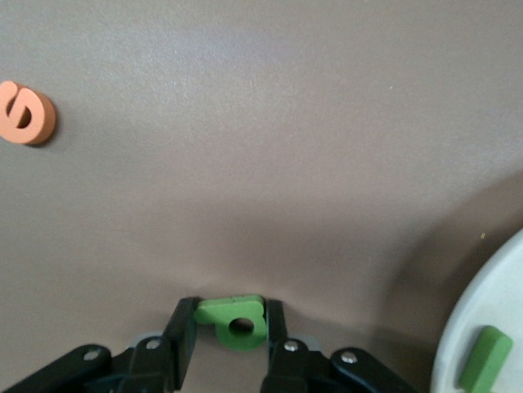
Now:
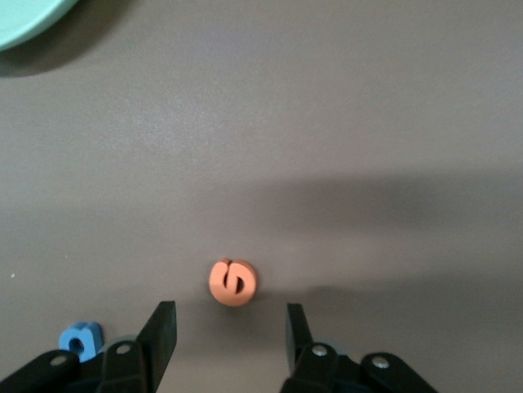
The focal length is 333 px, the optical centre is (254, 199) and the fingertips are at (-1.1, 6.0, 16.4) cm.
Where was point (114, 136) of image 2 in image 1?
out of view
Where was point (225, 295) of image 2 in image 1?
[5, 125]
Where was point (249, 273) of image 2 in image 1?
[40, 106]
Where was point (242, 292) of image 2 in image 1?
[26, 127]
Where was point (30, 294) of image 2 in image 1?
out of view
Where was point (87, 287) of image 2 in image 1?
out of view
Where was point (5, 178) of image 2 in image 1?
out of view
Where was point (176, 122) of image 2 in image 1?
out of view
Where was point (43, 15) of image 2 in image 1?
out of view
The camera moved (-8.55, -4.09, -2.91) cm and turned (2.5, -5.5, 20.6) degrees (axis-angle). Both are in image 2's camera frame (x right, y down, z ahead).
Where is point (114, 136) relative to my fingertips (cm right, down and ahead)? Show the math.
Match in image 1: out of view, so can't triangulate
Estimated depth ≈ 19.1 cm
Right of the camera = (x − centre x) × depth ÷ focal length = (114 − 254) × 19.1 ÷ 333 = -8.0 cm
Down from the camera = (y − centre y) × depth ÷ focal length = (136 − 199) × 19.1 ÷ 333 = -3.6 cm
Offset = (right, down, depth) − fingertips = (-8.0, -3.6, 19.1) − (-1.1, 6.0, 16.4) = (-6.9, -9.6, 2.7) cm
Between the fingers? no
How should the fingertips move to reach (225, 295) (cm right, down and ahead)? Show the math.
Match in image 1: (5, 125)
Lens distortion: small
Without the rotation = (5, 125) rotated by (-2.5, 5.5, -20.6) degrees = (45, 224)
Disparity in x = 45 − 225 = -180 px
Pixels from centre = 45 − 254 = -209 px
Depth = (focal length × move right − pixels from centre × move ahead) ÷ disparity = (333 × (-8.55) − (-209) × (-2.91)) ÷ (-180) = (-2847.15 − 608.19) ÷ (-180) = -3455.34 ÷ (-180) = 19.2 cm
Right of the camera = (x − centre x) × depth ÷ focal length = (225 − 254) × 19.2 ÷ 333 = -1.7 cm
Down from the camera = (y − centre y) × depth ÷ focal length = (295 − 199) × 19.2 ÷ 333 = 5.5 cm
Offset = (right, down, depth) − fingertips = (-1.7, 5.5, 19.2) − (-1.1, 6.0, 16.4) = (-0.6, -0.5, 2.8) cm
Between the fingers? no
